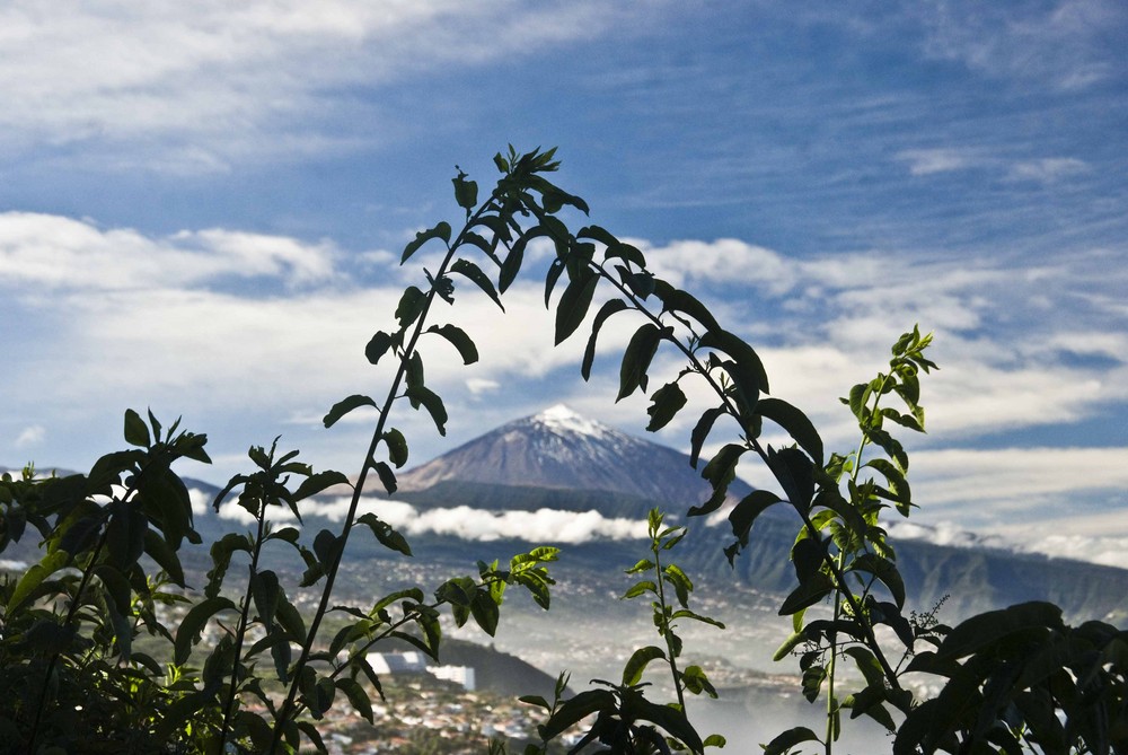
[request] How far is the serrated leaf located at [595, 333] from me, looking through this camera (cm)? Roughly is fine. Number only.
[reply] 133
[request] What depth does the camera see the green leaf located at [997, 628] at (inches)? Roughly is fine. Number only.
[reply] 52
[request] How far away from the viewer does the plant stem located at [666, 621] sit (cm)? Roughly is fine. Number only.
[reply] 136
